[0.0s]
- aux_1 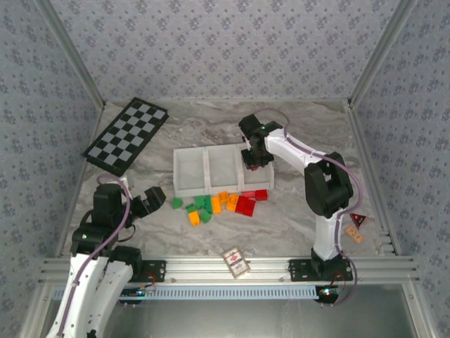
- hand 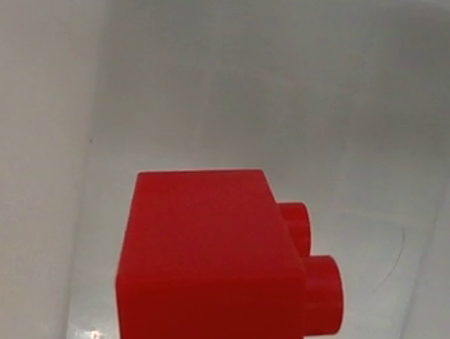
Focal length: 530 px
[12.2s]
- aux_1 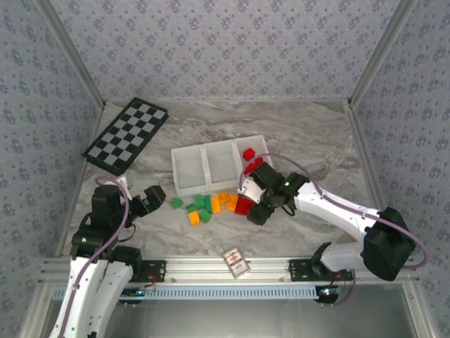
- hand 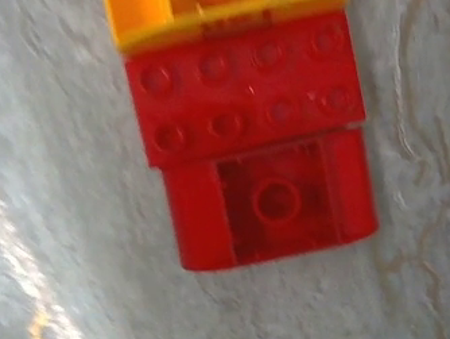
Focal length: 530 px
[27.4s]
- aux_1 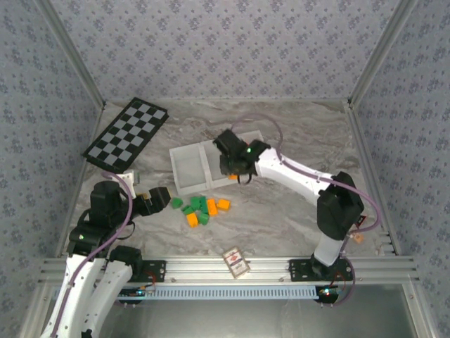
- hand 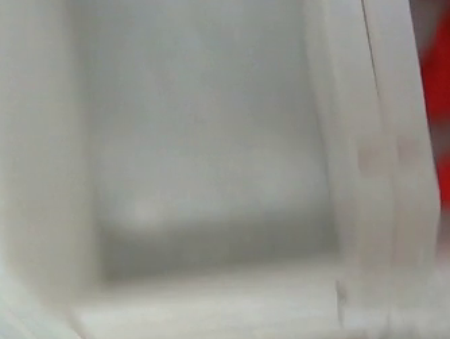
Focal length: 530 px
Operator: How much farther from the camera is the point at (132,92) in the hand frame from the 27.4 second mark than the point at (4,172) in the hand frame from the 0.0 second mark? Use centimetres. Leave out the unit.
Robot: 8
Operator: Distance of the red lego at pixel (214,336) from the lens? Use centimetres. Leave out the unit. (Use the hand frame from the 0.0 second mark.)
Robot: 6
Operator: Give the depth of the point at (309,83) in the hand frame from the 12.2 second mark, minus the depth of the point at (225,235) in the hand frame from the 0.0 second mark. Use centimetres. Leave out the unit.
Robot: 8
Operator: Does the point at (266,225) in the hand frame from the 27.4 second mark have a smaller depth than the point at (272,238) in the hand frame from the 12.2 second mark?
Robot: No
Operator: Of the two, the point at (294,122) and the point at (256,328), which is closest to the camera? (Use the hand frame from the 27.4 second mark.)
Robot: point at (256,328)
